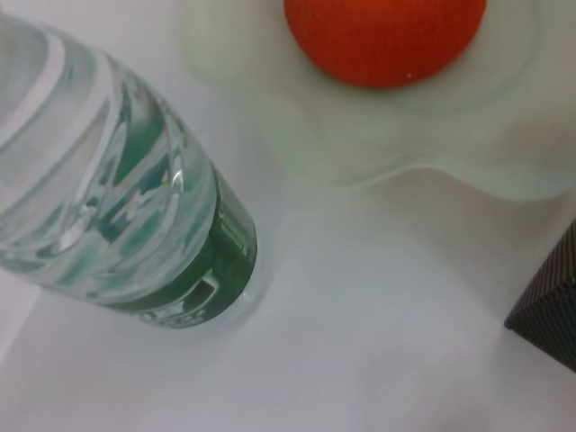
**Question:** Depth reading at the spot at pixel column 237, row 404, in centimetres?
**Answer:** About 22 cm.

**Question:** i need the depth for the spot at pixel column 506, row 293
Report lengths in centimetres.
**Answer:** About 21 cm.

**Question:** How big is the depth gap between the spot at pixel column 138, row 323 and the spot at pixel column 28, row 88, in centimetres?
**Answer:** About 13 cm.

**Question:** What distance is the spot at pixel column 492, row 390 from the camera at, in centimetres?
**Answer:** About 20 cm.

